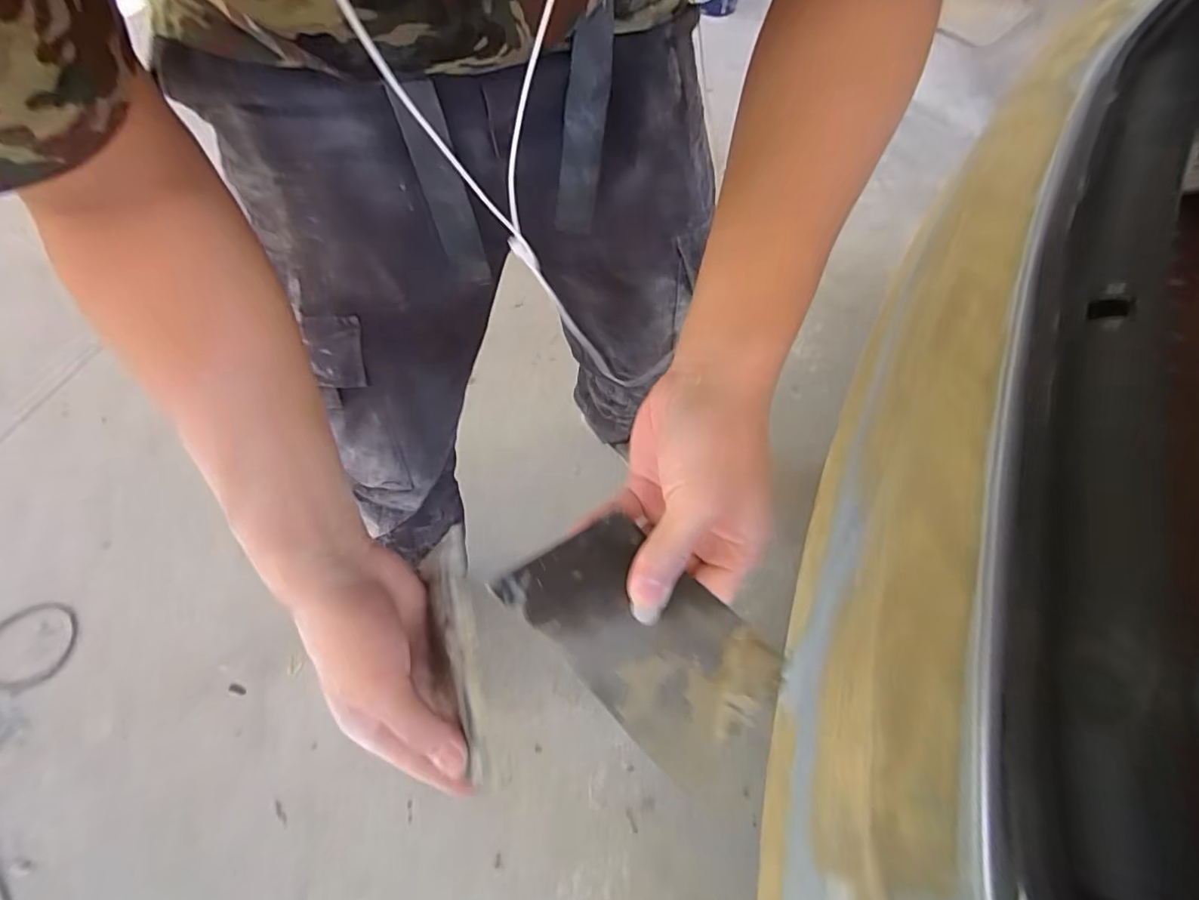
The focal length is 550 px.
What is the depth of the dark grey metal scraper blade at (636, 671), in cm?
25.9
